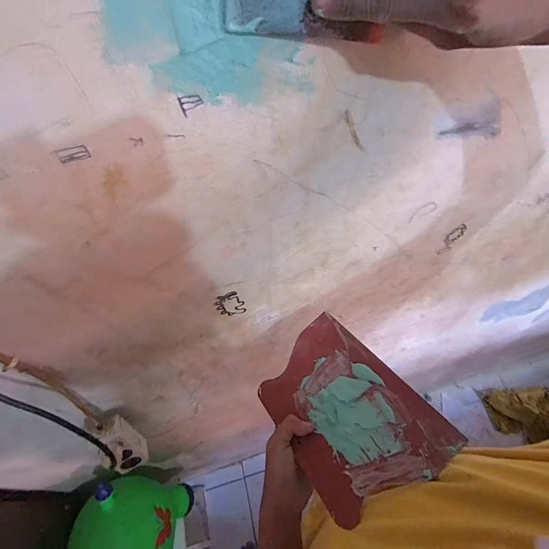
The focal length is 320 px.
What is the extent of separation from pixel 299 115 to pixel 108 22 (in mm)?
133

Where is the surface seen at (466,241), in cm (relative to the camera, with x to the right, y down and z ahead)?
(29.2, -5.0, 48.2)

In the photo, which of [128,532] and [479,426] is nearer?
[128,532]

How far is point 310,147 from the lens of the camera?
274 mm

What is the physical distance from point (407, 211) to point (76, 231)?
35.3 centimetres

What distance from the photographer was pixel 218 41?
0.653ft

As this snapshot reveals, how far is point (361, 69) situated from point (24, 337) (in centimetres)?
43.7

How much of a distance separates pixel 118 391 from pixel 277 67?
0.529 m

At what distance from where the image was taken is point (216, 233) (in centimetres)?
31.3

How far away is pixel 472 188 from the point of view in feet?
1.264

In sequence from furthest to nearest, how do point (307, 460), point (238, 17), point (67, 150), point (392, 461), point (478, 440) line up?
1. point (478, 440)
2. point (307, 460)
3. point (392, 461)
4. point (67, 150)
5. point (238, 17)

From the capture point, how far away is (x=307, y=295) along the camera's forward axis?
0.455 metres

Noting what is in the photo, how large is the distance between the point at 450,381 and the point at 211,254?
1493 millimetres

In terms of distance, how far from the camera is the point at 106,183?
0.811 ft

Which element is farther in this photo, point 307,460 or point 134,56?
point 307,460

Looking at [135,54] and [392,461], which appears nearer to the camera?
[135,54]

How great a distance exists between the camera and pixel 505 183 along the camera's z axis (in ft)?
1.316

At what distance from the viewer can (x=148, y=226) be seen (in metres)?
0.283

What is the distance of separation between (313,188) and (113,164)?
17.5cm

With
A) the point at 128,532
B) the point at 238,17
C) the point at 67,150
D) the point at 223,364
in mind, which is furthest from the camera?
the point at 128,532

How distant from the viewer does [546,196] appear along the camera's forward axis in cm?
45.5

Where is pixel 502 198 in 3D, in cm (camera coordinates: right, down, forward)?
(30.7, -10.2, 42.5)

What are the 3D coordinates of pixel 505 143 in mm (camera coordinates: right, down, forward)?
(250, -141, 342)
